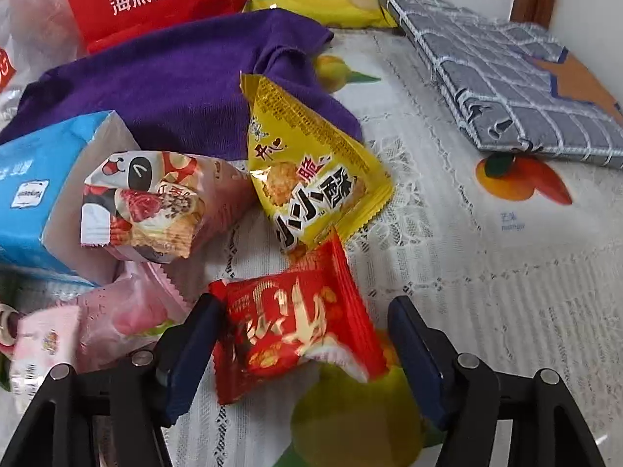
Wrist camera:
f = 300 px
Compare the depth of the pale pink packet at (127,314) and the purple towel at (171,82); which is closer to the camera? pale pink packet
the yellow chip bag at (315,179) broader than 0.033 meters yes
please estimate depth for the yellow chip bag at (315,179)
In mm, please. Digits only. 123
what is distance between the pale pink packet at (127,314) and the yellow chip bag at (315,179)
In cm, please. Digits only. 9.4
